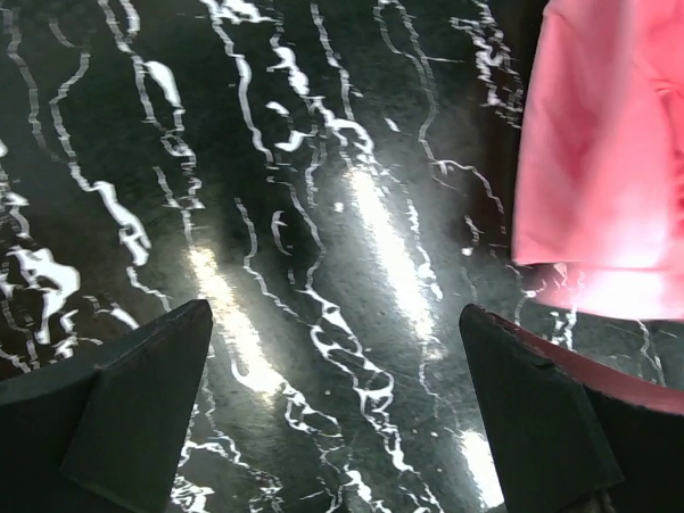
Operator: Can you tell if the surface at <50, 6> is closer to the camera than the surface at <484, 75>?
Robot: yes
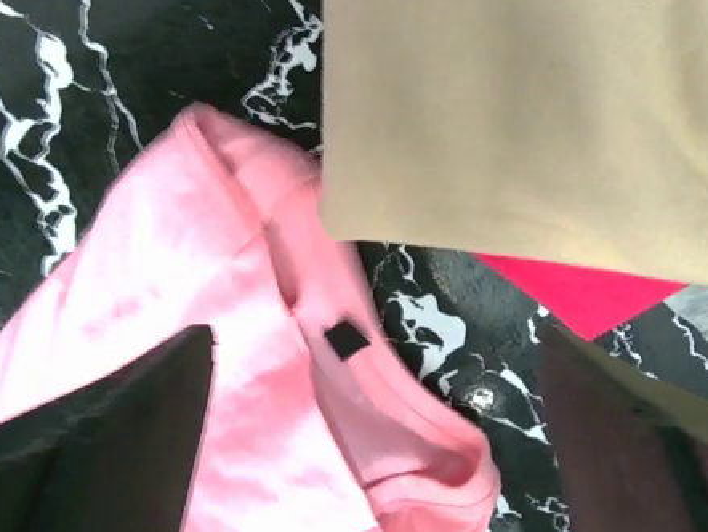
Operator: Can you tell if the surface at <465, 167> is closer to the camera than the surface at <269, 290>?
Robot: yes
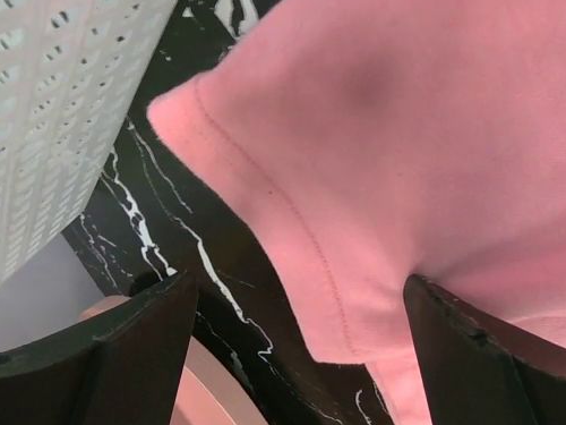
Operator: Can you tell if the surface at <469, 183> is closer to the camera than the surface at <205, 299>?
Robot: yes
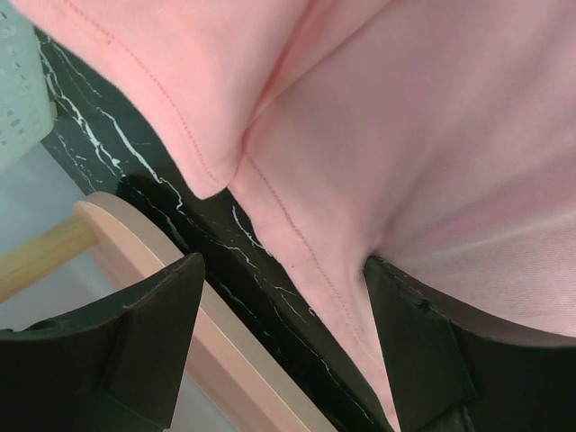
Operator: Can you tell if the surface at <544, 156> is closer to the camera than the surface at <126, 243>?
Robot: yes
